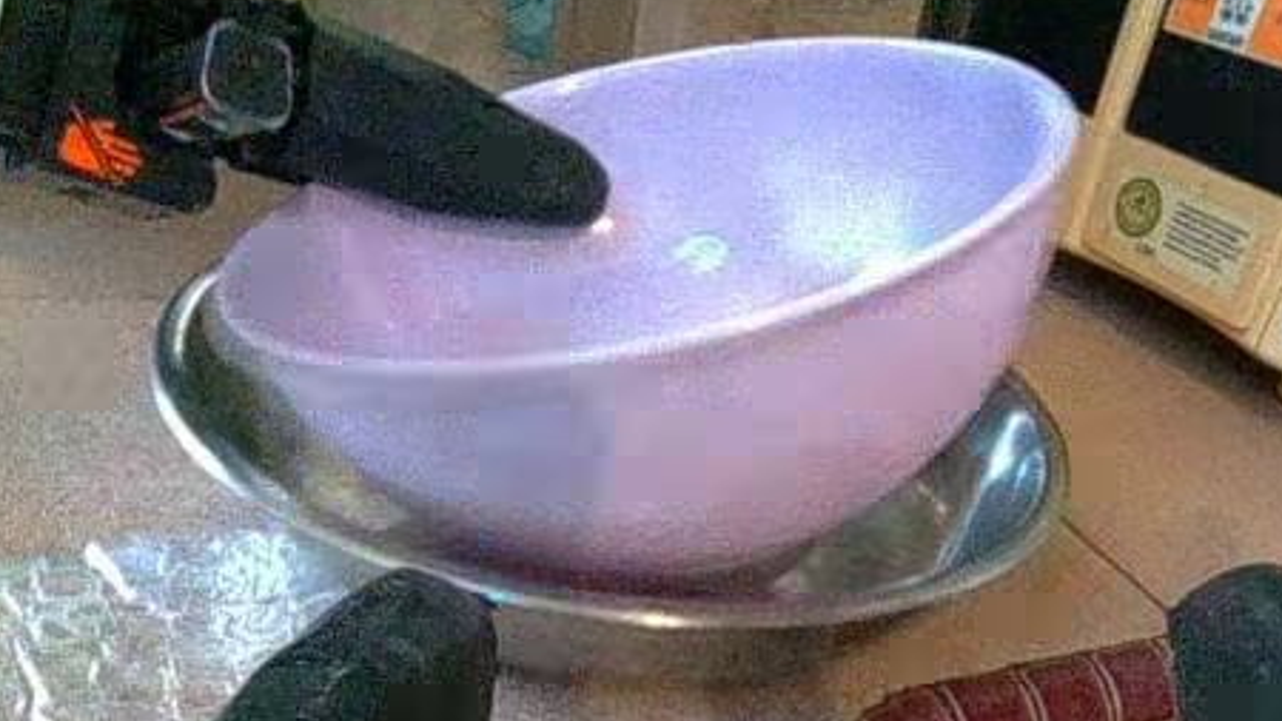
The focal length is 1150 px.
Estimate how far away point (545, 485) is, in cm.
16.0
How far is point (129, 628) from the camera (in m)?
0.193
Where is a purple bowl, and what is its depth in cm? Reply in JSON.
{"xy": [673, 388], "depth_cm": 14.3}
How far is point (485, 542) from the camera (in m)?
0.181
